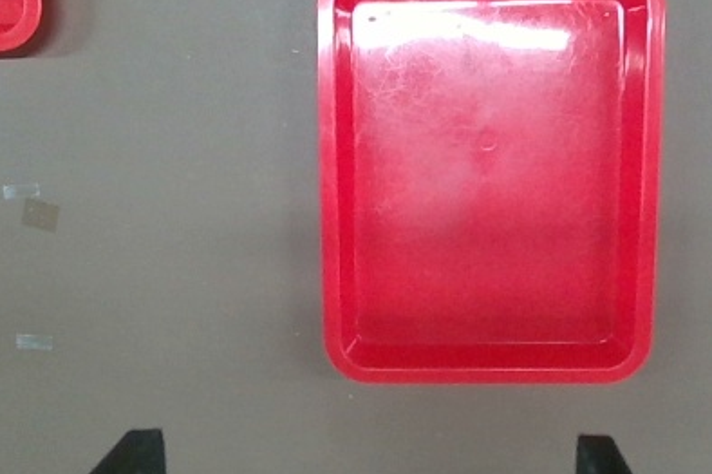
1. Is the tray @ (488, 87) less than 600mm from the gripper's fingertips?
yep
